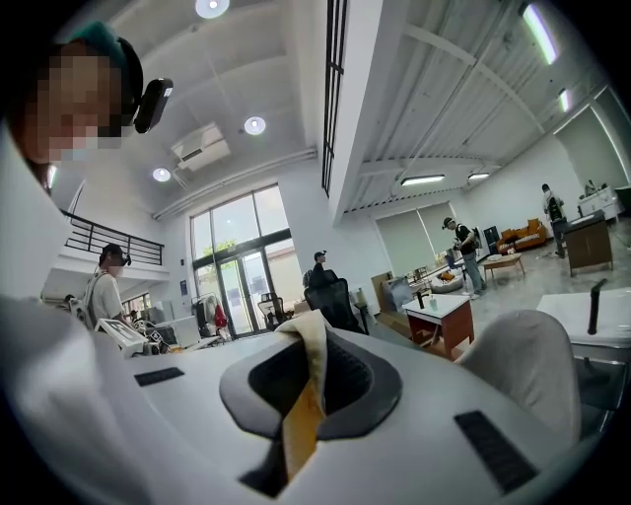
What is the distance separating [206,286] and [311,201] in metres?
4.085

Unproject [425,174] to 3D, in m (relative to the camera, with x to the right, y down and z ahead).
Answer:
(2.338, -1.729, 2.562)

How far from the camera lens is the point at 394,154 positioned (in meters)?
2.019

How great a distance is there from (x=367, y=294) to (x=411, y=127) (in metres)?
3.513

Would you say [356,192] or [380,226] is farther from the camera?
[380,226]

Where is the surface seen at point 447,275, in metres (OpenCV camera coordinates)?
(3.460, 0.567, 3.198)

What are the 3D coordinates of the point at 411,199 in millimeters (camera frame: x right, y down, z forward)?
(2963, -1708, 4051)

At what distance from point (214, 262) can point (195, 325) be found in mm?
3474

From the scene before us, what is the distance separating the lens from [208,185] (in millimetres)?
3730

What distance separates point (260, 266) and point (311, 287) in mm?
2774

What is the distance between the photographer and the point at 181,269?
3.851m

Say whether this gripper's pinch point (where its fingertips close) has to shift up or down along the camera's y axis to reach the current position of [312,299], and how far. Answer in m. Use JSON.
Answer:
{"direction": "down", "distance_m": 0.458}

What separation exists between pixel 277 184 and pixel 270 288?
3139 millimetres

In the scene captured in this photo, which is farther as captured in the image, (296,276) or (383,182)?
(296,276)

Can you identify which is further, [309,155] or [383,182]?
[309,155]

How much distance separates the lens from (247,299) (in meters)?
3.873

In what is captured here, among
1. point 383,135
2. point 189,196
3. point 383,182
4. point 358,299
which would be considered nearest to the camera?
point 383,135

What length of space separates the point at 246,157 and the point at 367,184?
3662 millimetres

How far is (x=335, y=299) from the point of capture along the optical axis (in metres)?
1.616

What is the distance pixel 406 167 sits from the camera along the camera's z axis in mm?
2127

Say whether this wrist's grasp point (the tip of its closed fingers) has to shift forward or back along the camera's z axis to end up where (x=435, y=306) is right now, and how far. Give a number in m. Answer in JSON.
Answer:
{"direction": "forward", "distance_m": 0.961}

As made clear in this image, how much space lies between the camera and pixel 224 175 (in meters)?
3.767

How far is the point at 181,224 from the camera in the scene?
4.109m

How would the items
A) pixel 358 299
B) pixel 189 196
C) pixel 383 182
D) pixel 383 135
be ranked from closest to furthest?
pixel 383 135 < pixel 383 182 < pixel 358 299 < pixel 189 196

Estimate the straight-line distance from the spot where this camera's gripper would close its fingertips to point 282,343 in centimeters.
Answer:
2.6

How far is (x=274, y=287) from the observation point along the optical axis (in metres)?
3.891

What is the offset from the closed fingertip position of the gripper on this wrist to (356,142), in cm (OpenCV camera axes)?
(44.5, -128.8, 128.6)
